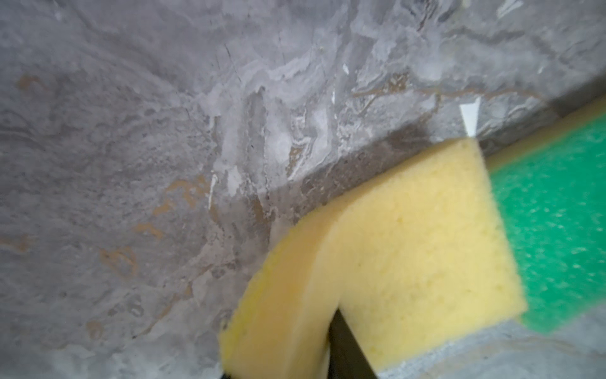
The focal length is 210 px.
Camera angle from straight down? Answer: 8°.
